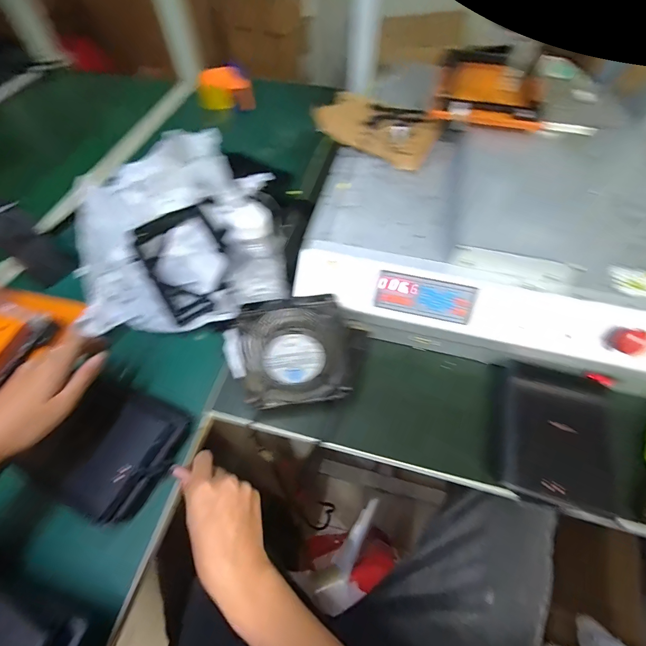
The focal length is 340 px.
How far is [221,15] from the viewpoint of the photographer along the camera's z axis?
1809mm

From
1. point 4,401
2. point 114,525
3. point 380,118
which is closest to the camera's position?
point 4,401

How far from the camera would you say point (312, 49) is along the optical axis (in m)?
1.900

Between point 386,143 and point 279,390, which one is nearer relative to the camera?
point 279,390

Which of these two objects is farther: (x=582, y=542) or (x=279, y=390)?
(x=582, y=542)

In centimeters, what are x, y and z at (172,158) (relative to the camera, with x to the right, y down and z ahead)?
(-22.8, -25.0, 51.2)

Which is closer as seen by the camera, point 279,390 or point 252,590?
point 252,590

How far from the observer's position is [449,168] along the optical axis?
460mm

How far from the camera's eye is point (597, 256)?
15.15 inches

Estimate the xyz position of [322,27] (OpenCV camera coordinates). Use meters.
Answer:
(-0.001, -1.603, 1.831)

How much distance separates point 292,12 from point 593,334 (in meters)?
2.202

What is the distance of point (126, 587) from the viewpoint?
0.334 meters

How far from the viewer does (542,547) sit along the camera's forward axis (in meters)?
0.450

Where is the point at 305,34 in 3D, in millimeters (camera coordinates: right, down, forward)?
(-95, -1545, 1811)

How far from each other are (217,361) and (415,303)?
267mm

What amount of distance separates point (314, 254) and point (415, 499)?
2.626ft

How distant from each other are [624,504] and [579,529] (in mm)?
310

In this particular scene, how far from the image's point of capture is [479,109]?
1.510 feet

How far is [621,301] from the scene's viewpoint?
36.0 cm

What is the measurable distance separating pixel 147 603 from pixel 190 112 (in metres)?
0.970

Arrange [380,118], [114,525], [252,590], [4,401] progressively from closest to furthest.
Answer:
[252,590]
[4,401]
[114,525]
[380,118]

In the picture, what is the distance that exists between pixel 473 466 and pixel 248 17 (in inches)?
94.58

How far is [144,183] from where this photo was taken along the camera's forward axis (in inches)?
20.43
